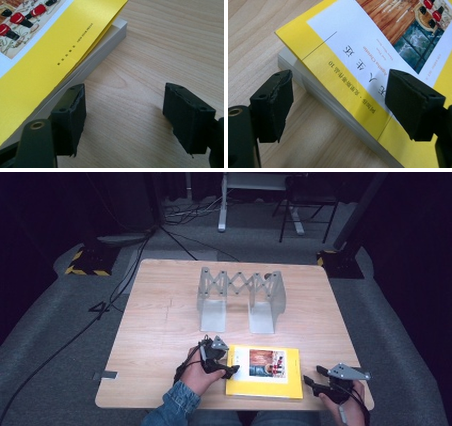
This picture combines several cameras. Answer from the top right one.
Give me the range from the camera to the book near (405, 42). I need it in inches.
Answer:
approx. 5.4 inches
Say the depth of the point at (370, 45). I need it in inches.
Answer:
approx. 4.7 inches
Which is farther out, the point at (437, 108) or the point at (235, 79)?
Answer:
the point at (235, 79)
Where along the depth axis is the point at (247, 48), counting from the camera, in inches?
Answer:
approx. 4.8 inches
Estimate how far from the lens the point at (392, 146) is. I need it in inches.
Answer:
approx. 4.1 inches
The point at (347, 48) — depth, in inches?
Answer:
approx. 4.3 inches
